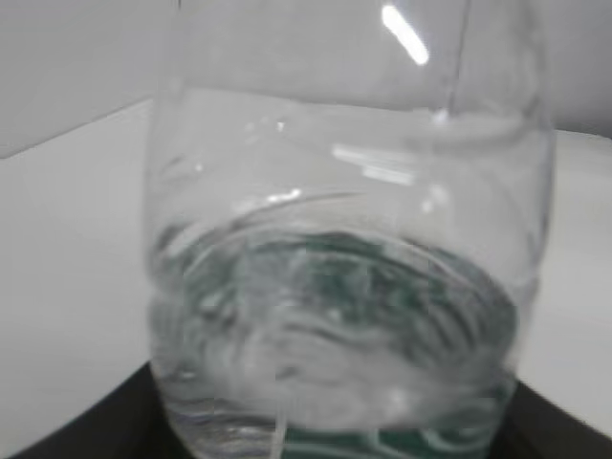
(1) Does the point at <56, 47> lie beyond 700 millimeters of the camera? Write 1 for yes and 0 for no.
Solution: 0
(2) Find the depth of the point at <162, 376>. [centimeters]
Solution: 9.1
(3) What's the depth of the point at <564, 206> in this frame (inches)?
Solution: 16.6
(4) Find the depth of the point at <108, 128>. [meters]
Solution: 0.577
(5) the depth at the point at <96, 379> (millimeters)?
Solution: 239
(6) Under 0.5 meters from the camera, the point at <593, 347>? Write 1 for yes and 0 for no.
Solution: 1
